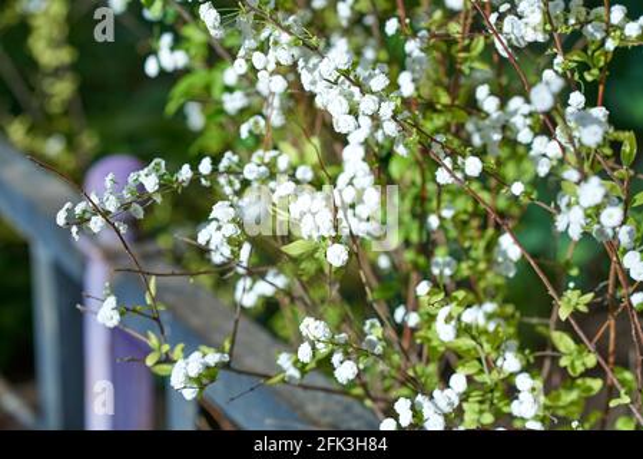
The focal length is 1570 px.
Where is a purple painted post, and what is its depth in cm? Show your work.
Position in the image: (115, 339)
Edges: (103, 158), (118, 428)
Size in pixels = √((118 - 103)² + (428 - 158)²) = 270 px
Physical size ≈ 21.9 cm
Distance from the camera = focal length · physical size / size in pixels = 1570 · 21.9 / 270 = 127.3 cm
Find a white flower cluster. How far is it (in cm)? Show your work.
Position in the image: (428, 408)
Edges: (380, 429), (466, 387)
Size in pixels = √((466 - 380)² + (429 - 387)²) = 96 px
Physical size ≈ 5.3 cm
Distance from the camera = focal length · physical size / size in pixels = 1570 · 5.3 / 96 = 86.7 cm
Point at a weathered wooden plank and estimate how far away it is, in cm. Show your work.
Position in the image: (249, 355)
Edges: (123, 274), (375, 426)
Size in pixels = √((375 - 123)² + (426 - 274)²) = 294 px
Physical size ≈ 19.7 cm
Distance from the camera = focal length · physical size / size in pixels = 1570 · 19.7 / 294 = 105.2 cm
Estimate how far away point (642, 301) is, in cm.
86.3
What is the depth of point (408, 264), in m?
1.052
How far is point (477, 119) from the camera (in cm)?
98.4
